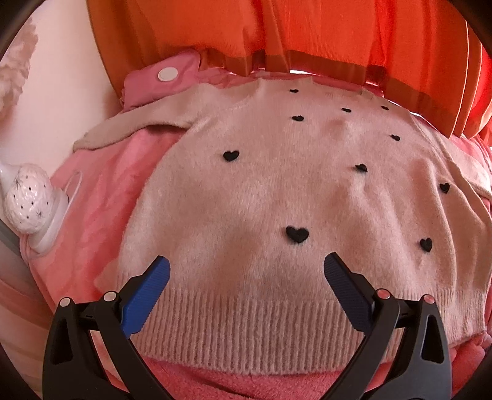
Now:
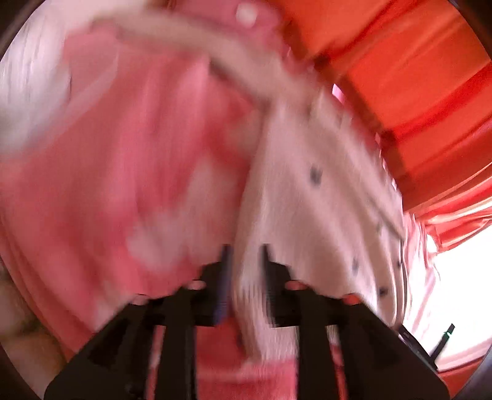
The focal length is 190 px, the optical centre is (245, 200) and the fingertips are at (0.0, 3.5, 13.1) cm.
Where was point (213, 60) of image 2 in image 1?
[147, 125]
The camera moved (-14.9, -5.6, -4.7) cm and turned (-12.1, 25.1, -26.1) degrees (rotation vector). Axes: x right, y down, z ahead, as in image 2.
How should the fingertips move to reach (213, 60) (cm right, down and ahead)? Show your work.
Same point in image 1: (147, 125)
Lens distortion: too large to triangulate
Depth ≈ 21.7 cm
Right of the camera ≈ -4.7 cm
Down from the camera ≈ -20.5 cm
From the fingertips = (right, down, depth) − fingertips = (-4.7, -20.5, 21.7) − (0.0, 3.5, 13.1) = (-4.7, -24.0, 8.6) cm
Would the fingertips close on that exact spot? no
